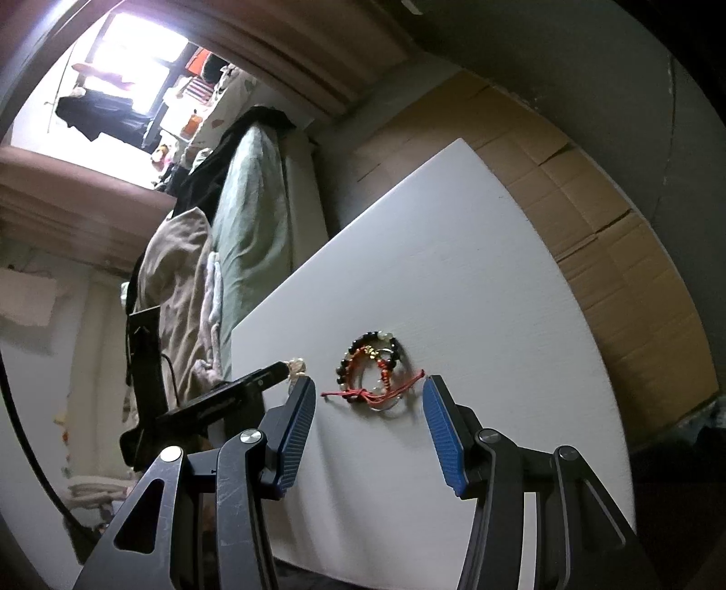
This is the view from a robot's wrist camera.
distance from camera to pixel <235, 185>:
71.6 cm
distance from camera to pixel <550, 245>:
52.0 cm
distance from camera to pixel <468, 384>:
16.9 cm
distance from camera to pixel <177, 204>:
99.5 cm
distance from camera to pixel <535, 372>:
14.0 cm
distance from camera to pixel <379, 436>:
20.5 cm
